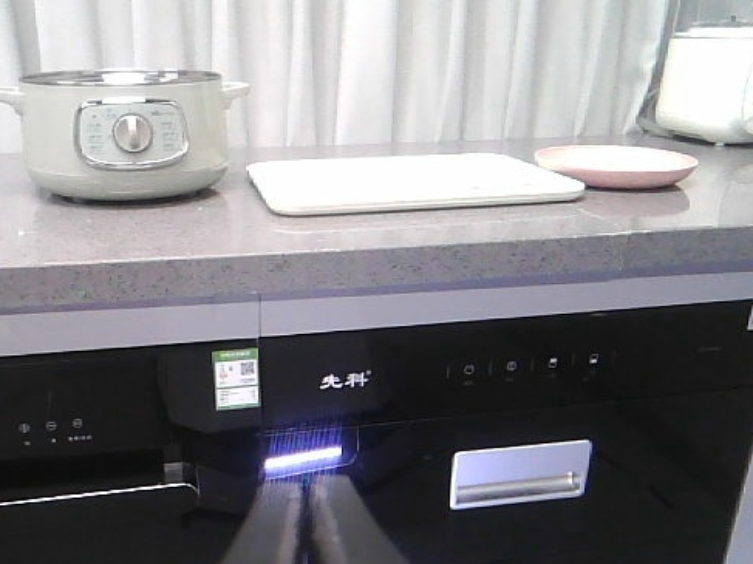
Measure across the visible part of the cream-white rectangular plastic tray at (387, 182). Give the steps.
Real span ≈ 38.2 cm
Edges: (256, 189), (562, 175)
Apparent span = √((562 - 256)² + (189 - 175)²) = 306 px
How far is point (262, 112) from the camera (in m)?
1.287
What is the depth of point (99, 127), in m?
0.807
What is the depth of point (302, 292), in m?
0.731
